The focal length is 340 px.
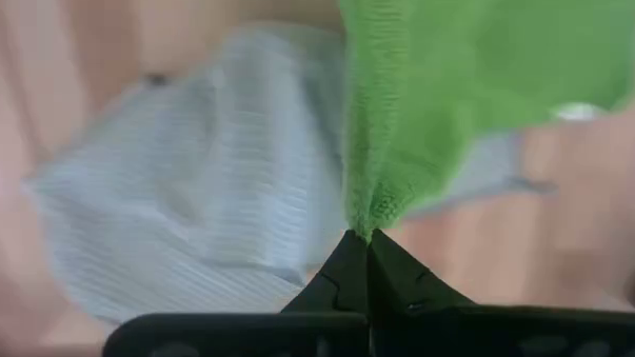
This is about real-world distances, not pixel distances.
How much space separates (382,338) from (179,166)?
204 millimetres

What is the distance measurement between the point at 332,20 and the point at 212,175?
12.6 cm

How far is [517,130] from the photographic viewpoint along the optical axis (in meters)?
0.241

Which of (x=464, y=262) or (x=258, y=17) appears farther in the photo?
(x=464, y=262)

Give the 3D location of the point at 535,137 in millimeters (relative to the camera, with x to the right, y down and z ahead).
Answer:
(159, -30, 246)

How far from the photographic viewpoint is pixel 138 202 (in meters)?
0.244

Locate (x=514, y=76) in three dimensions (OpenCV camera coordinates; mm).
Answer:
(128, -66, 219)

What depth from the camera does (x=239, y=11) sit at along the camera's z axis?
0.690 feet

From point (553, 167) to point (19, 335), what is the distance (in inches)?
17.99

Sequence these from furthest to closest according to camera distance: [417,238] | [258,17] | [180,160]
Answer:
[417,238] → [180,160] → [258,17]

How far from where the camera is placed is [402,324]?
0.064 m

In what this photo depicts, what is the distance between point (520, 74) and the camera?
21.9cm

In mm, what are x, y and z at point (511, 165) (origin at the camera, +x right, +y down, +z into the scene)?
(145, -9, 252)

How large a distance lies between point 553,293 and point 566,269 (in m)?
0.027

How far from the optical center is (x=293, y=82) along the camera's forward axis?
8.07 inches

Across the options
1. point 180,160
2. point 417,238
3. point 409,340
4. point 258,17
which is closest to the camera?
point 409,340

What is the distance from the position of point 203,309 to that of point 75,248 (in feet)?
0.356

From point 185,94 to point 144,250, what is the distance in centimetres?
12.7

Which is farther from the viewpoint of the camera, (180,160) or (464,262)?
(464,262)

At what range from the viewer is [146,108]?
0.741ft

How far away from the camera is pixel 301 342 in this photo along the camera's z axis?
3.6cm

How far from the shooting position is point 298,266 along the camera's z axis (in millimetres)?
257

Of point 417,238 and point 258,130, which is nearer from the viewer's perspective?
point 258,130
